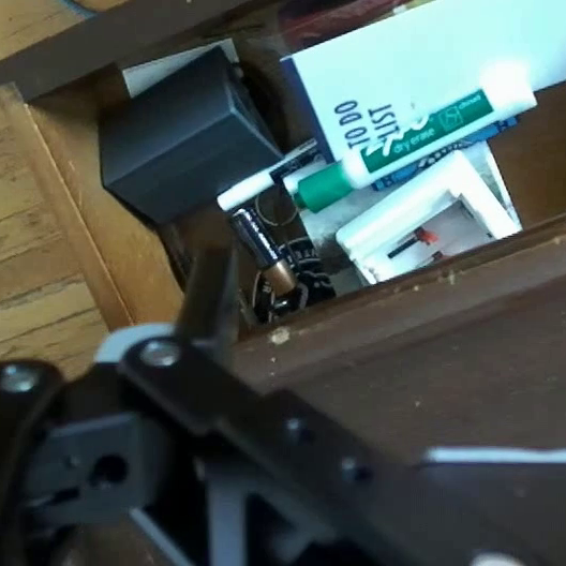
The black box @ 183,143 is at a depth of 35.7 cm.
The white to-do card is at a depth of 33.5 cm.
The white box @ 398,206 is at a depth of 35.9 cm.
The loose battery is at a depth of 39.3 cm.
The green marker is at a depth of 36.0 cm.
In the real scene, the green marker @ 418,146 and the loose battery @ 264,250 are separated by 9.4 cm, point to point.
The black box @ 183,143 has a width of 8.1 cm.
